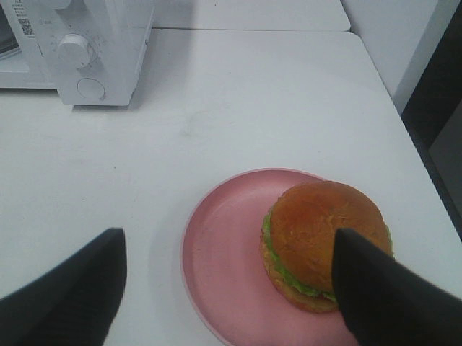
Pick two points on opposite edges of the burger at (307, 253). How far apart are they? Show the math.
True span ≈ 11.9 cm
Endpoints: (275, 286), (365, 195)
Span in the image = √((365 − 275)² + (286 − 195)²) = 128 px
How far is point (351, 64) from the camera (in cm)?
63.6
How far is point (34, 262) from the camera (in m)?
0.375
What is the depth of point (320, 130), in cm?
52.0
